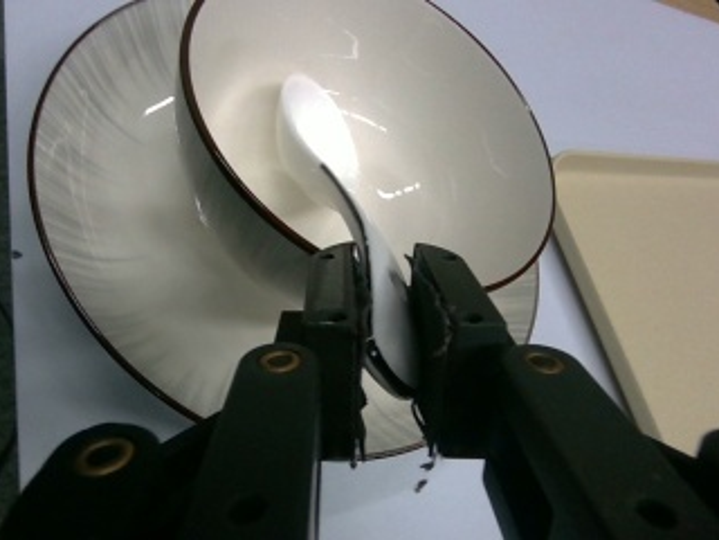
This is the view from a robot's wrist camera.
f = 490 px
The z-distance from the camera to the bowl at <443, 111> is 17.4 cm.
The distance separating point <675, 388> and the bowl at <443, 111> is roughly 19.4 cm.
Measured from the camera, the saucer at <102, 226> is 14.5 cm away.
The saucer at <102, 226> and point <504, 64> are 26.8 cm apart.
The direct distance between point <405, 354> and point <544, 264> works out to 18.4 cm.
The range from the camera to point <151, 37> is 16.7 cm.
